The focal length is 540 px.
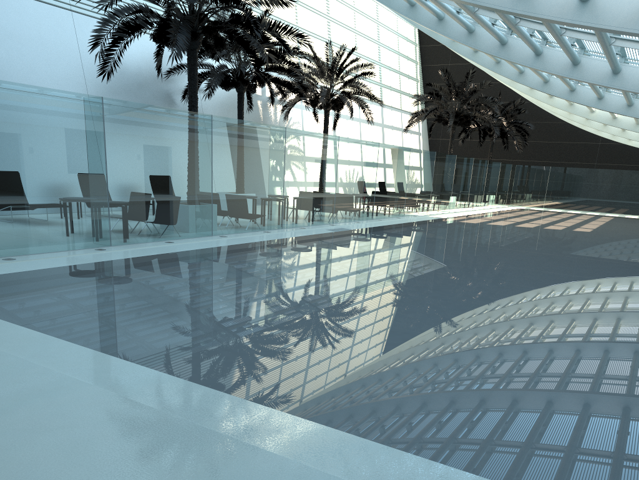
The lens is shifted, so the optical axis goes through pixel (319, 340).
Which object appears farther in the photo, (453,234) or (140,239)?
(453,234)

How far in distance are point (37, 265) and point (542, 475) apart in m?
8.01

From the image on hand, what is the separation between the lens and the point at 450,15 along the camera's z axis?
12961mm

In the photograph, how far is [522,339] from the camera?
6133mm

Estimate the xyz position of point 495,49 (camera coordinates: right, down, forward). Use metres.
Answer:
(4.61, -7.61, 14.21)

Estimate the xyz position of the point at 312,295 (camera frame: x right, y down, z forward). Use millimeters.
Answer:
(-92, -635, 7606)

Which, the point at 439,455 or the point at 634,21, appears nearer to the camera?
the point at 439,455

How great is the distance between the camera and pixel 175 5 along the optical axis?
1206 cm

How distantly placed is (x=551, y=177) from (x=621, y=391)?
34.9 metres

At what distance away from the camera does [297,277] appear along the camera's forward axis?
885 centimetres

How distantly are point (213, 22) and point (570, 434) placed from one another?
12012mm

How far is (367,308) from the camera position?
7.09m

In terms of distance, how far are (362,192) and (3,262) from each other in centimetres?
1273

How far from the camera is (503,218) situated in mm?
25203

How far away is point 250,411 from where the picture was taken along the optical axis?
391 cm

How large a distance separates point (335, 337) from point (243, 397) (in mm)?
1845

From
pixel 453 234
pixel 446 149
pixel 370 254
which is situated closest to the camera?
pixel 370 254

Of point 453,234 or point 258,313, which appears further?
point 453,234

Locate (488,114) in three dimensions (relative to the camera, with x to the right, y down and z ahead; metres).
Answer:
(8.60, -11.52, 27.61)

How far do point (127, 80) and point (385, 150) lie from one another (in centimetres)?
896

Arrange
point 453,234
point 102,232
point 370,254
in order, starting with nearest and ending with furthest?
point 102,232 < point 370,254 < point 453,234

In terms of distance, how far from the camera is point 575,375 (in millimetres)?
5053

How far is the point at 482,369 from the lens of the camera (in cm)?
507
